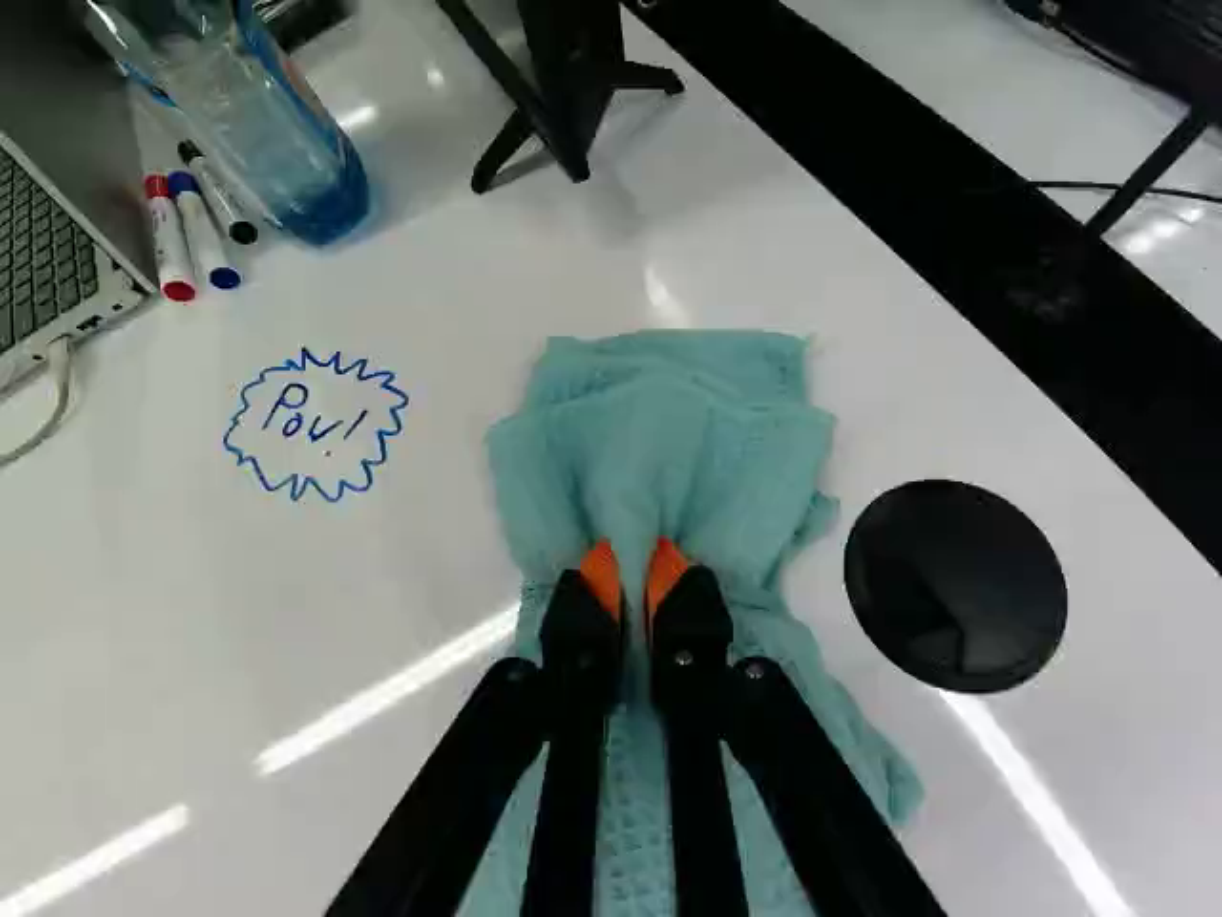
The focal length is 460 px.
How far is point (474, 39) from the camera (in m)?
0.26
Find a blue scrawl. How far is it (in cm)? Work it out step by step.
Position in the image: (298, 482)
Edge pixels: (277, 489), (346, 366)
Size in the image = √((346 − 277)² + (489 − 366)²) = 141 px
True size ≈ 7.8 cm
Depth = focal length × true size / size in the image = 460 × 7.8 / 141 = 25.4 cm
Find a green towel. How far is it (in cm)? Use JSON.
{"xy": [690, 438], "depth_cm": 20.5}
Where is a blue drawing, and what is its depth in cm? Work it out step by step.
Position in the image: (316, 421)
Edge pixels: (290, 496), (341, 356)
Size in the image = √((341 − 290)² + (496 − 356)²) = 149 px
True size ≈ 8.5 cm
Depth = focal length × true size / size in the image = 460 × 8.5 / 149 = 26.2 cm
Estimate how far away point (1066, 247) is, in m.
0.24
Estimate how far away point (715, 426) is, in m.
0.21
